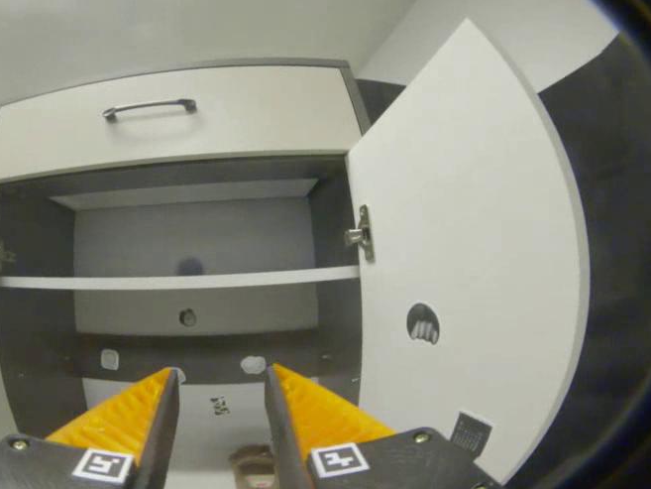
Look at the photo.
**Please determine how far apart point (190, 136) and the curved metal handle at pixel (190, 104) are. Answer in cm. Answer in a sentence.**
The segment joining point (190, 136) and the curved metal handle at pixel (190, 104) has a length of 4.7 centimeters.

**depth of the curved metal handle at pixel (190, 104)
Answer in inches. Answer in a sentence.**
The estimated depth of the curved metal handle at pixel (190, 104) from the camera is 12.5 inches.

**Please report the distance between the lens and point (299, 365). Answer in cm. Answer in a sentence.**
The depth of point (299, 365) is 60.7 centimeters.

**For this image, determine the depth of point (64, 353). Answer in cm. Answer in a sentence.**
The range from the camera to point (64, 353) is 42.2 centimeters.

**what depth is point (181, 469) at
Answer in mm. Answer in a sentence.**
Point (181, 469) appears at a camera distance of 457 millimeters.

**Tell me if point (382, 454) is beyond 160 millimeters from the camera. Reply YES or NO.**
NO

